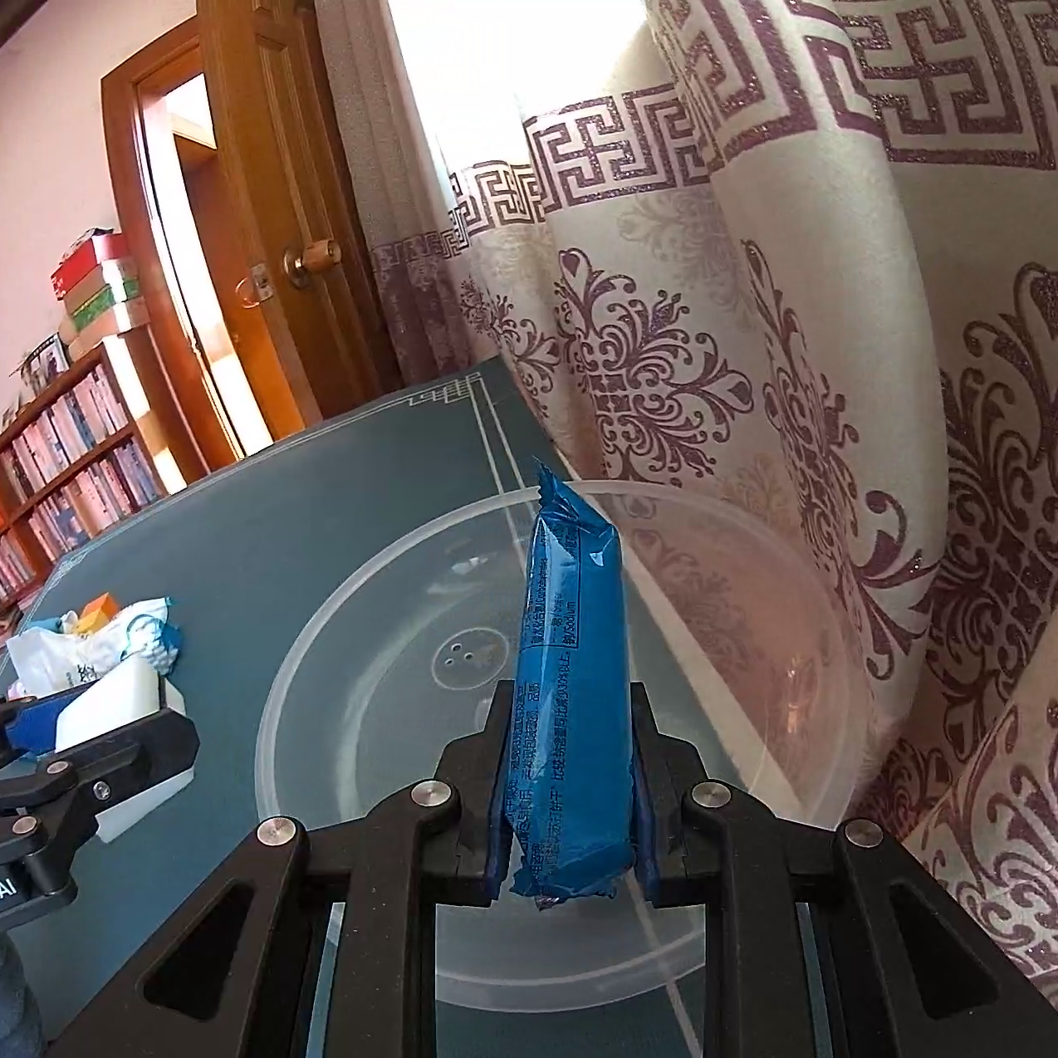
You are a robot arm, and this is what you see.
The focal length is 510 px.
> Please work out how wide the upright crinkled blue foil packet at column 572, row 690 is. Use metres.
0.022 m
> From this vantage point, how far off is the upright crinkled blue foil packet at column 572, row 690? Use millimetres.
92 mm
